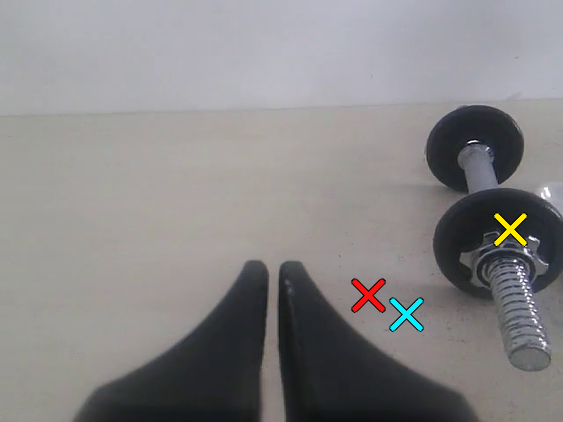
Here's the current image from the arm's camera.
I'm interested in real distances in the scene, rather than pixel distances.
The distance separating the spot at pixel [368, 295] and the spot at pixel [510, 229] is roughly 0.12 metres.
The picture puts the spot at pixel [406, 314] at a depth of 0.33 metres.
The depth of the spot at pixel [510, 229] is 0.32 metres.
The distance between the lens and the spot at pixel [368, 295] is 0.35 metres.
